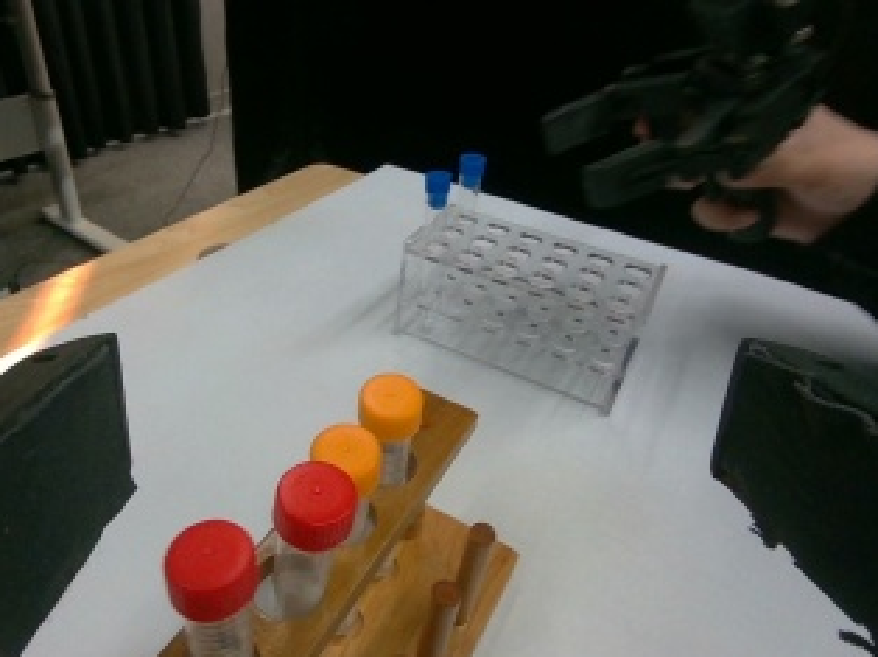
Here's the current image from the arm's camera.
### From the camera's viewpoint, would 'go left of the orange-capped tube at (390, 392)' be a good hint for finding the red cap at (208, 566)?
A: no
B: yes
B

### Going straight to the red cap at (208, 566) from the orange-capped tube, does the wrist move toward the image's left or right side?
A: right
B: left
B

